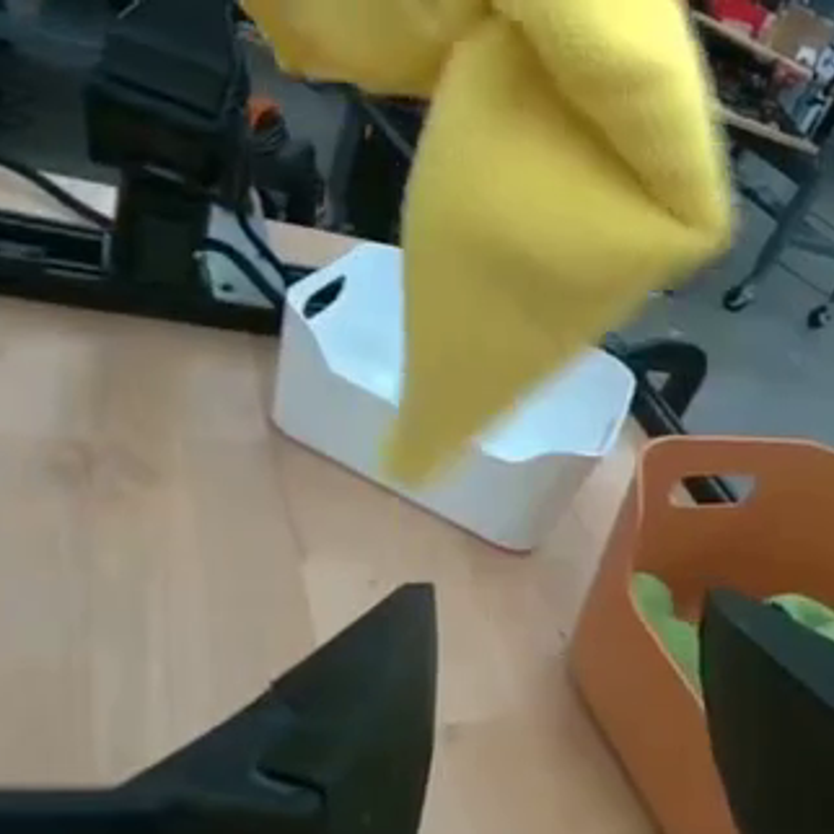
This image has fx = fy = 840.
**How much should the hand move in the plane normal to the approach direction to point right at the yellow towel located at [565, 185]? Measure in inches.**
right 0.1 inches and up 2.0 inches

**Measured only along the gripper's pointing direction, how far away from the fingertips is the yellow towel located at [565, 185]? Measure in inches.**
1.8 inches

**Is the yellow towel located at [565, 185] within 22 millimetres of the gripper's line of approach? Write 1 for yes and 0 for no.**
0

